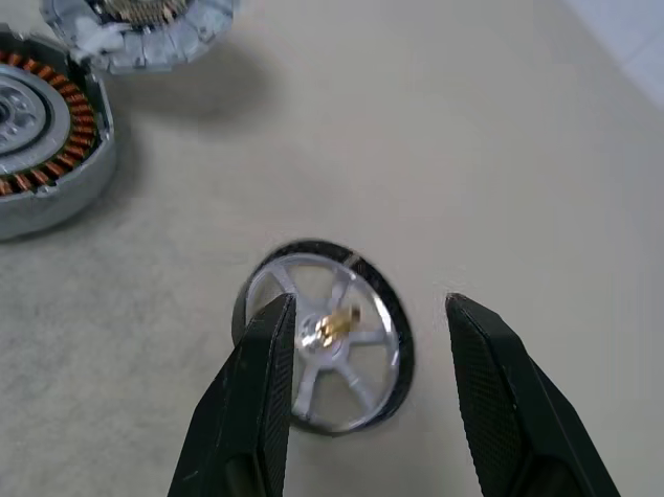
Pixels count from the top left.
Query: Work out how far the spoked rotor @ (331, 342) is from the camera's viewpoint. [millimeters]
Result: 175 mm.
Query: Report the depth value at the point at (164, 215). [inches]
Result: 7.1 in.
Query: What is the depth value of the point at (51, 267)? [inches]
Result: 6.0 in.
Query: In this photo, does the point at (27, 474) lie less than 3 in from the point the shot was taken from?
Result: Nope.
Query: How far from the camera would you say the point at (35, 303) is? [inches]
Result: 5.7 in.
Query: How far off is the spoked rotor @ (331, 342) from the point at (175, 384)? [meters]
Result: 0.063 m.
